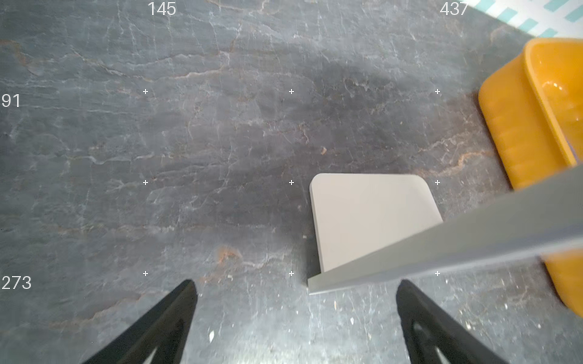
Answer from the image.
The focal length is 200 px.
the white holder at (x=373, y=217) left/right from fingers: Right: 8.6 cm
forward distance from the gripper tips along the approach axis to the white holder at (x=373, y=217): 11.6 cm
